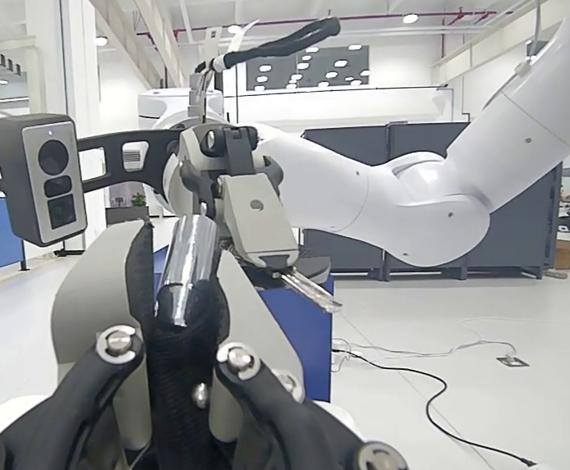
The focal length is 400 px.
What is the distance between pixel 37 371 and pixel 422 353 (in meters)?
2.23

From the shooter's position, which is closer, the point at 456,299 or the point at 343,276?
the point at 456,299

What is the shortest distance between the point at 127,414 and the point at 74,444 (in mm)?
19

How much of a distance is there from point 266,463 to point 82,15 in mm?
5867

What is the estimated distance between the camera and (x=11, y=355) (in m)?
2.06

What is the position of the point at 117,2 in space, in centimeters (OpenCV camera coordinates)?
(-269.1, -388.7, 614.9)

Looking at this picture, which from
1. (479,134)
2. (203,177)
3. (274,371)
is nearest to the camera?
(274,371)

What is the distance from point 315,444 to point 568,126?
1.557ft

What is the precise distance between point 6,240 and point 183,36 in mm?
5741

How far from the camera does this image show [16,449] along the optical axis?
61 mm

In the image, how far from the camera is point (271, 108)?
7.64 meters

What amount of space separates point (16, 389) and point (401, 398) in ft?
6.18

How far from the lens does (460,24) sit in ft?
26.14

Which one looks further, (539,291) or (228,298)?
(539,291)

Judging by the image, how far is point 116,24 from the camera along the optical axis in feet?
20.11

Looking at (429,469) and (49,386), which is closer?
(429,469)

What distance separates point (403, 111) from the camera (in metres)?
8.34

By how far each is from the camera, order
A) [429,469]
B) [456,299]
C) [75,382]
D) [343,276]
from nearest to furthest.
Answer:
[75,382], [429,469], [456,299], [343,276]

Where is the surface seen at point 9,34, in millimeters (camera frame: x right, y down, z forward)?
(-4023, -3081, 5146)

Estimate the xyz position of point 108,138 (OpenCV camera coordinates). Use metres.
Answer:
(-0.107, -0.061, 0.230)

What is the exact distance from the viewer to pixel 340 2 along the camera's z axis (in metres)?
7.29

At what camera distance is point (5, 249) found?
436.1 cm

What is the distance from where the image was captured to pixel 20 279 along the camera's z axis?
4188 millimetres
